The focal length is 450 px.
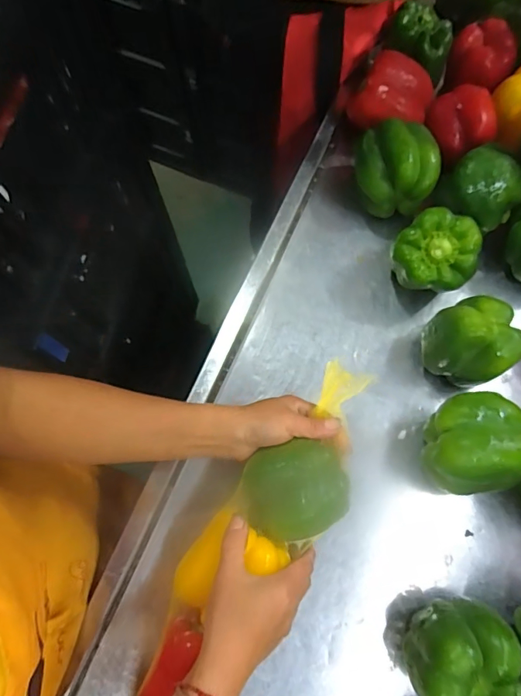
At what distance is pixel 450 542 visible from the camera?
0.473 meters

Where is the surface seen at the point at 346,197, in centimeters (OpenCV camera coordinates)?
(11.6, -19.6, 60.2)

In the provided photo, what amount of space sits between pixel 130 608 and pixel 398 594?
274 millimetres

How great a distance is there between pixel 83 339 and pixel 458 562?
58.5 centimetres

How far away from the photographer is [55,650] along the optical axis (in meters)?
0.379

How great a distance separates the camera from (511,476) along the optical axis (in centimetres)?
42.2

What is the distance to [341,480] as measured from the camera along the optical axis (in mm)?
417

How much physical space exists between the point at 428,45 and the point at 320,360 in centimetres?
42.2

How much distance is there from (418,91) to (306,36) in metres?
0.169

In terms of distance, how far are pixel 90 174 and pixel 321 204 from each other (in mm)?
322

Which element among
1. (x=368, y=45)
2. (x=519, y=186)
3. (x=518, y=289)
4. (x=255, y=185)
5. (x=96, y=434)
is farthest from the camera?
(x=255, y=185)

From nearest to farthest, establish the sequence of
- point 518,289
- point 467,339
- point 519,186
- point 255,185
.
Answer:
point 467,339 < point 519,186 < point 518,289 < point 255,185

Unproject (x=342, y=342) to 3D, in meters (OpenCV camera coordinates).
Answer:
(0.102, -0.005, 0.545)

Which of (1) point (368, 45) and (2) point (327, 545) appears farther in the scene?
(1) point (368, 45)

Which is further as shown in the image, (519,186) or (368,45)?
(368,45)

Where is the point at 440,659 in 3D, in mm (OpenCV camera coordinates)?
(156, 268, 370)

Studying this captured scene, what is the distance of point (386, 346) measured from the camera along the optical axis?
1.784 ft

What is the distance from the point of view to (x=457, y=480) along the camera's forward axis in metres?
0.432

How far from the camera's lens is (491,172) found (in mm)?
501

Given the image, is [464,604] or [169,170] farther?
[169,170]

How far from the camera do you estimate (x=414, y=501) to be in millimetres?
490

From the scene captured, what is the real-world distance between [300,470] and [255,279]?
0.243m

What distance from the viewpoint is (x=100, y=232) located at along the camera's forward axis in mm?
714
